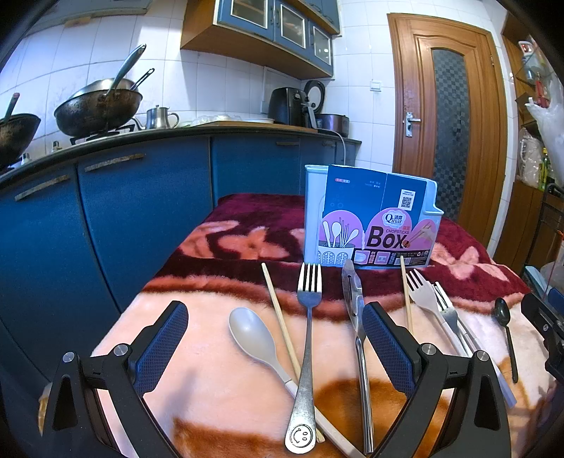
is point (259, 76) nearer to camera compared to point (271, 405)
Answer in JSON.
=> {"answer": false}
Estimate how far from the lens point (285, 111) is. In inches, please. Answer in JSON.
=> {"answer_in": 42.1}
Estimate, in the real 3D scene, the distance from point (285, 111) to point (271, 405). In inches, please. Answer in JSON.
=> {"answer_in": 50.2}
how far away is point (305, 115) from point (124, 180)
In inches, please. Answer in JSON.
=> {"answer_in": 40.9}
